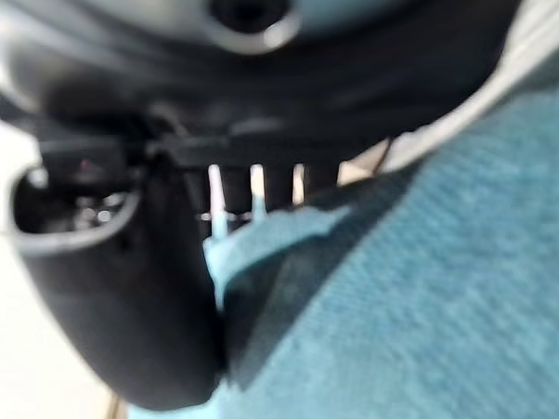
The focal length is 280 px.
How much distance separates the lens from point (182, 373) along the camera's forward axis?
0.076 m

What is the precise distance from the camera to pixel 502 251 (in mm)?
42

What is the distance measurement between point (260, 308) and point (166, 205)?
0.035 m

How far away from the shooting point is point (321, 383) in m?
0.059

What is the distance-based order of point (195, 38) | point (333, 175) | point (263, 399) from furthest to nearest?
point (333, 175) → point (263, 399) → point (195, 38)

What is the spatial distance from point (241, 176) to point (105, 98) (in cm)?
7.8

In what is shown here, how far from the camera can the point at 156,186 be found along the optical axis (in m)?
0.062

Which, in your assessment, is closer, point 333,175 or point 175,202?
point 175,202

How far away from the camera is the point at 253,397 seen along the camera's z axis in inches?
2.69

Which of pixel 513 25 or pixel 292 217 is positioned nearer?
pixel 513 25

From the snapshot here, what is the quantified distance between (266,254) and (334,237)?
22 mm

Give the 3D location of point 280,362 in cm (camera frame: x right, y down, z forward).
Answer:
(0.0, 3.5, 6.3)

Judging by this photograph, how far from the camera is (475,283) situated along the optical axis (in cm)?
4.3

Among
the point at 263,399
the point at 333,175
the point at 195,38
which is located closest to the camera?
the point at 195,38

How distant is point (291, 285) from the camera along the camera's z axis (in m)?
0.066

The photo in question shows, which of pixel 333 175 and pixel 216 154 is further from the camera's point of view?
pixel 333 175

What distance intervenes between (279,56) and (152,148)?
33mm

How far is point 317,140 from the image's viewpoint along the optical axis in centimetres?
6.2

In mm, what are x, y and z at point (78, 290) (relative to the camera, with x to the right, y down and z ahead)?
(-41, 16, 55)

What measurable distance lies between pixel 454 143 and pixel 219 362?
8.3 cm

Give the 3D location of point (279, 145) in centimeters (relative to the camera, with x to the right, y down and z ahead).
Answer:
(0.0, -1.4, 6.4)

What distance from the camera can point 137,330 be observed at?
64 mm
